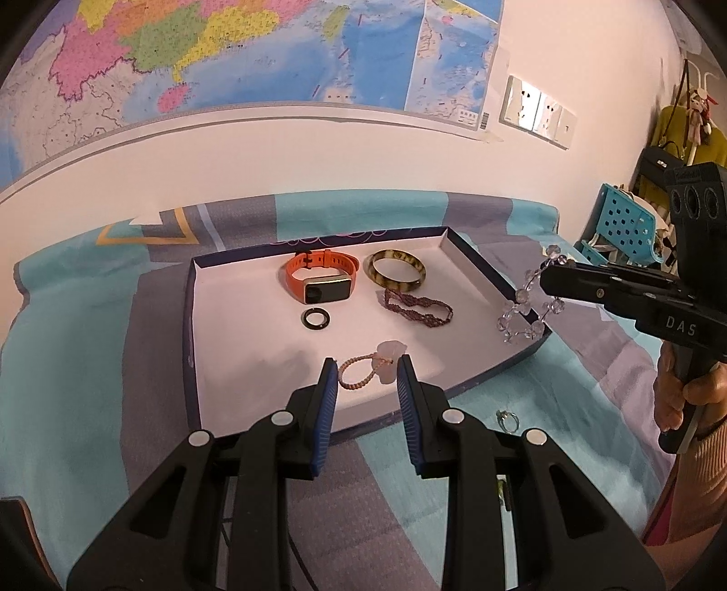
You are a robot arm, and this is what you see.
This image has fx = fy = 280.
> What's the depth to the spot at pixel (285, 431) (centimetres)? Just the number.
7.3
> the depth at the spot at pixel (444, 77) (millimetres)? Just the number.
280
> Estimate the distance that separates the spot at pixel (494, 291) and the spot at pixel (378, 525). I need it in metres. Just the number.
0.253
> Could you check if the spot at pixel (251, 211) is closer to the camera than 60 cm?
Yep.
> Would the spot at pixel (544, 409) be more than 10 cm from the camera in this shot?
Yep.
